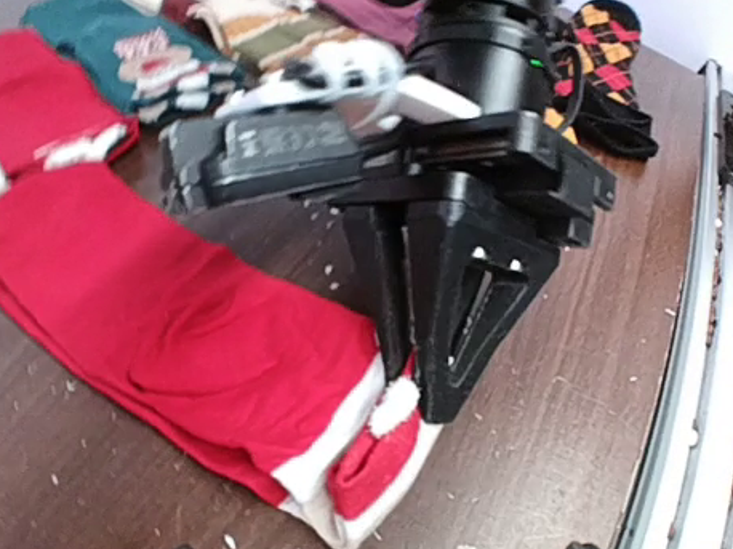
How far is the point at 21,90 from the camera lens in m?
0.302

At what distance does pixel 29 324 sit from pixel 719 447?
320 millimetres

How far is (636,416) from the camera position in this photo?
0.217 meters

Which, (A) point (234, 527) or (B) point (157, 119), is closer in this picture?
(A) point (234, 527)

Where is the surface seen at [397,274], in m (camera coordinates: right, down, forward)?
(0.011, 0.000, 0.195)

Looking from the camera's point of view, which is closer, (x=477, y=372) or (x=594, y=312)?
(x=477, y=372)

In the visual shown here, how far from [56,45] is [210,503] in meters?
0.363

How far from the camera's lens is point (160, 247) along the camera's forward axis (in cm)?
23.4

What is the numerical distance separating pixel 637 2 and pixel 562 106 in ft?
1.179

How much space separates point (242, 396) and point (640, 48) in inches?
22.29

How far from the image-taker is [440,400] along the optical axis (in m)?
0.187

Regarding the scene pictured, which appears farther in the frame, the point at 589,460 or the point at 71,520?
the point at 589,460

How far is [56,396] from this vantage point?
189 mm

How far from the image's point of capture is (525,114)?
0.148 m

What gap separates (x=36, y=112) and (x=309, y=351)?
0.243 m

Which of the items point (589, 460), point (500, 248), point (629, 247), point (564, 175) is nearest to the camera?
point (564, 175)

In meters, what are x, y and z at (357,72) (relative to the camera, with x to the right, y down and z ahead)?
(-0.003, -0.056, 0.142)

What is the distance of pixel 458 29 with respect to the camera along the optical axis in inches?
7.16

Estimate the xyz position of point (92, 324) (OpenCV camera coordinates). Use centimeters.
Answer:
(-11.4, 1.9, 20.2)

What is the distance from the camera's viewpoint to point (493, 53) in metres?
0.178

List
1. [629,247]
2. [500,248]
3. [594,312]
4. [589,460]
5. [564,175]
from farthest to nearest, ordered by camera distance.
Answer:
[629,247]
[594,312]
[589,460]
[500,248]
[564,175]

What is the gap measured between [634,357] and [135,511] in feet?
0.753

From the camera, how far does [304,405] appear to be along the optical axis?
0.189 m
